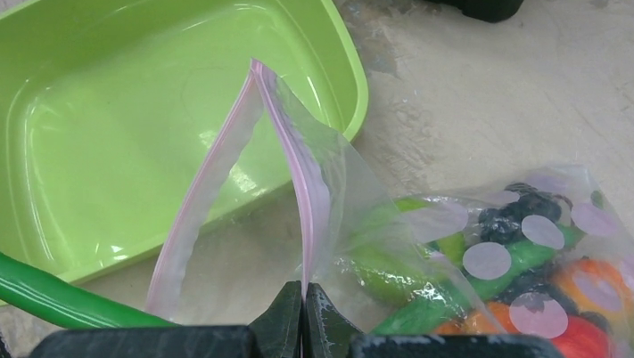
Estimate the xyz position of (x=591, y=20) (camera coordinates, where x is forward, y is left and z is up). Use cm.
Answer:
(38.5, -26.8, 15.5)

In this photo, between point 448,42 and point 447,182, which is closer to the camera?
point 447,182

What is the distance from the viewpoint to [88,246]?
0.35 metres

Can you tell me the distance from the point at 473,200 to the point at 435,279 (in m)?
0.07

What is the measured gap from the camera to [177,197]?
359 mm

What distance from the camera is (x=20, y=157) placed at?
0.39m

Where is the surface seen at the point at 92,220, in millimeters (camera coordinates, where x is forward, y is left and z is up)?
(361, 214, -39)

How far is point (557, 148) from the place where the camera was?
13.45 inches

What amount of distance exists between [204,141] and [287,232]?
0.409 feet

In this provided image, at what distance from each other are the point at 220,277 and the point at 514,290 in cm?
22.8

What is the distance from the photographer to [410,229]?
0.832 feet

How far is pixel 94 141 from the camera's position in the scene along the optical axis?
39.2 cm

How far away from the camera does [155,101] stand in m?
0.40

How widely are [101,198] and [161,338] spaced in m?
0.39

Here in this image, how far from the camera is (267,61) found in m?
0.40

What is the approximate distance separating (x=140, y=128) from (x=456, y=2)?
343 mm

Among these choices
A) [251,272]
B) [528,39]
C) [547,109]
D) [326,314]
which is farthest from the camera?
[528,39]

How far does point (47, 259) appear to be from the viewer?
0.35m

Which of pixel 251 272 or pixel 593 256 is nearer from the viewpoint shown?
pixel 593 256

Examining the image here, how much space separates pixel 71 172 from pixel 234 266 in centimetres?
19.9

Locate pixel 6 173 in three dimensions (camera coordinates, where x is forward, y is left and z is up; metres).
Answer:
(0.372, 0.306, 0.006)

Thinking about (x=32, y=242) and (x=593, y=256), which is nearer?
(x=593, y=256)

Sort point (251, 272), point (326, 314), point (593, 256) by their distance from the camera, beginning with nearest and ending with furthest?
point (326, 314) < point (593, 256) < point (251, 272)
